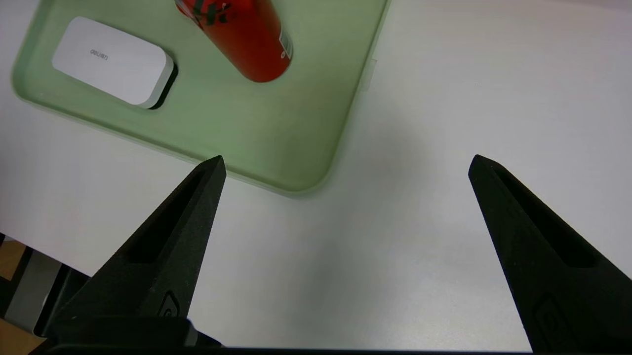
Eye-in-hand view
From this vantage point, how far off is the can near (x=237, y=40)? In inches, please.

9.0 in

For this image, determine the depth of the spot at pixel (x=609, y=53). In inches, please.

9.7 in

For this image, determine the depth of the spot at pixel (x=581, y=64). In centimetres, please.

25.0 cm

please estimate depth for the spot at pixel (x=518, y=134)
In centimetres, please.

25.3 cm

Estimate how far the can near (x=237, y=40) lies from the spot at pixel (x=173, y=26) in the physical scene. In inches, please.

5.8 in

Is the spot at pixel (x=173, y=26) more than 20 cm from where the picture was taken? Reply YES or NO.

YES

